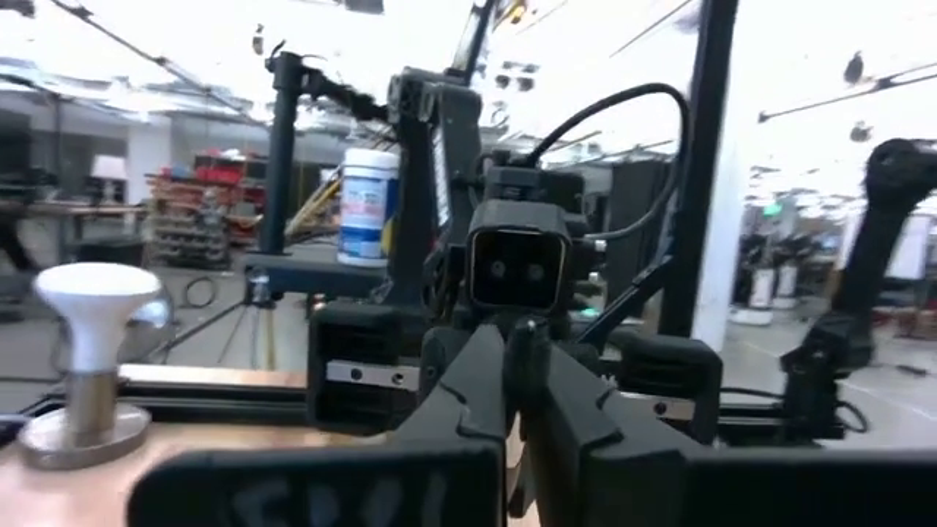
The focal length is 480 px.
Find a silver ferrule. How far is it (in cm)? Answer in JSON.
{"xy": [90, 387], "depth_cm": 44.9}
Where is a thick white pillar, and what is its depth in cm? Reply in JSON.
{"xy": [148, 136], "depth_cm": 409.7}
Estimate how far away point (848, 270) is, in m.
0.644
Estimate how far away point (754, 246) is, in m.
4.690
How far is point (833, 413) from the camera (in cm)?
65.9
